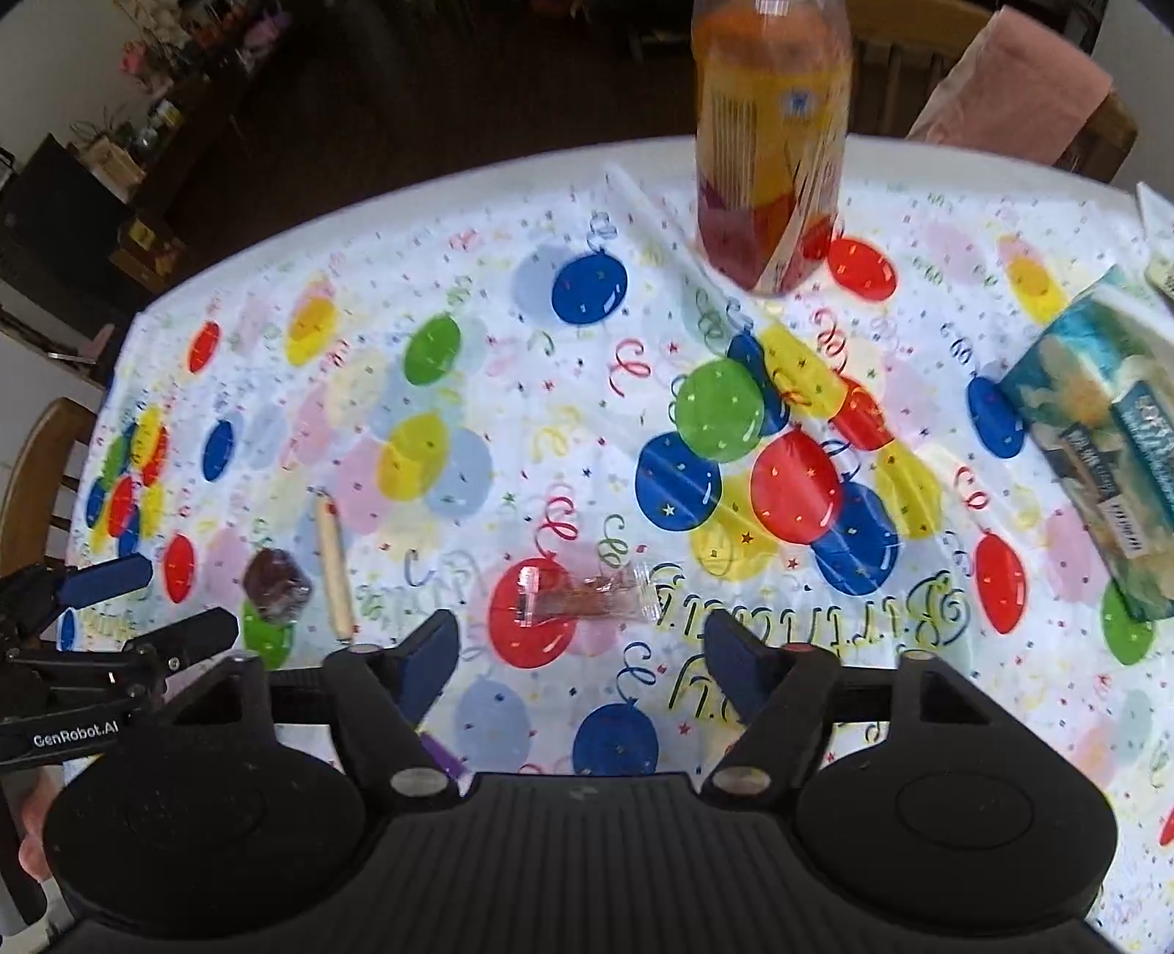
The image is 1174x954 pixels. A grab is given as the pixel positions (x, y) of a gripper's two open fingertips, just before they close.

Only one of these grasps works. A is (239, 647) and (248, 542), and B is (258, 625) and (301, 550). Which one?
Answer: B

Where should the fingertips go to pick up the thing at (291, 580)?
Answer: [[272, 644], [288, 534]]

